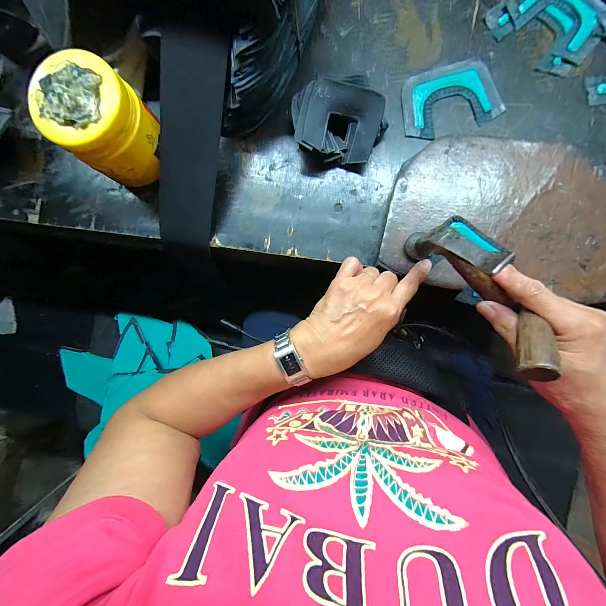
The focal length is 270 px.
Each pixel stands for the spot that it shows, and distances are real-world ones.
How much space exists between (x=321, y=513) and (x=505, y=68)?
1.614 ft

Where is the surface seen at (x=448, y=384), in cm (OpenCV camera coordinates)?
(19.5, 11.0, 36.0)

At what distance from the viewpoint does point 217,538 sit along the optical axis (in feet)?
0.523

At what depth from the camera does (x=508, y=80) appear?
316mm

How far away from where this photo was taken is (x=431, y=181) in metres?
0.302

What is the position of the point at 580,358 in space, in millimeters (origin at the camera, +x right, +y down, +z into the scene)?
(210, 42, 203)

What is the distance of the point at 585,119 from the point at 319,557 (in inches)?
19.55

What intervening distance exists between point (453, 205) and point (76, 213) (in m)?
0.471

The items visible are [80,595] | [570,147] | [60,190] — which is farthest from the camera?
[60,190]

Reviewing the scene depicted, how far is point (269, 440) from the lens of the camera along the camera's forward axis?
0.213 m

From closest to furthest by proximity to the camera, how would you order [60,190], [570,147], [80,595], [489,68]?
[80,595] → [570,147] → [489,68] → [60,190]

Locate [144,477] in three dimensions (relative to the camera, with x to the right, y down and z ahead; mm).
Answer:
(-130, 143, 220)

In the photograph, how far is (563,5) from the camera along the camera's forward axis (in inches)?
12.08

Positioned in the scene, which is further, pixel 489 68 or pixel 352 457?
pixel 489 68

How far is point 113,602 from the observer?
0.138m

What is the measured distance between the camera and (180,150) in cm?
31.3

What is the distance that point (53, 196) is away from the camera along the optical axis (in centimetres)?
36.0

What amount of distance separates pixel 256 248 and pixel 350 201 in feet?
0.425

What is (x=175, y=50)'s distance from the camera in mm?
267

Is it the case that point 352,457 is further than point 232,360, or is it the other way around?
point 232,360

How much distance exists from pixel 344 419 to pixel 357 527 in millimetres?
83

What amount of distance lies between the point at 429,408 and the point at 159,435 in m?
0.262
